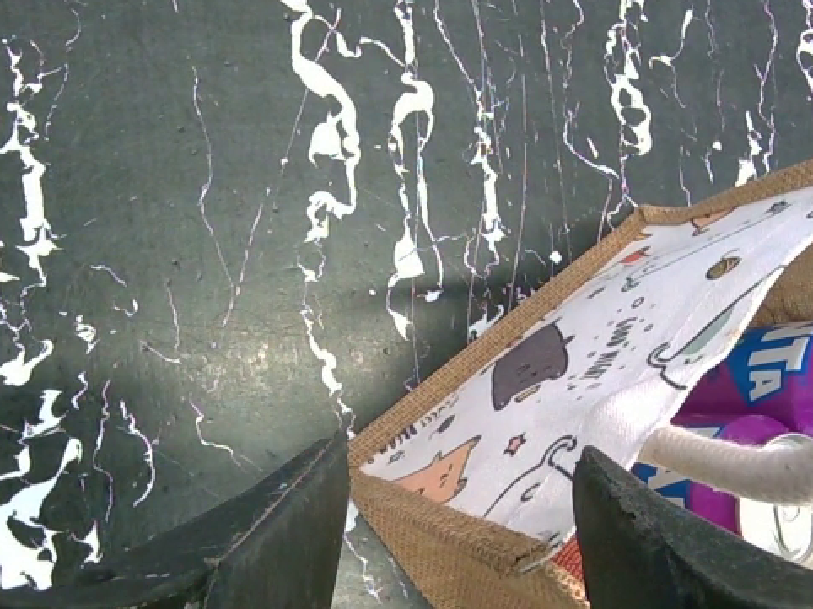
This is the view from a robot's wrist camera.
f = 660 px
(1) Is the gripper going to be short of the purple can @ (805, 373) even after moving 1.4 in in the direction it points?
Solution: Yes.
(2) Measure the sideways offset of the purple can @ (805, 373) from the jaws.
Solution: Roughly 5.3 in right.
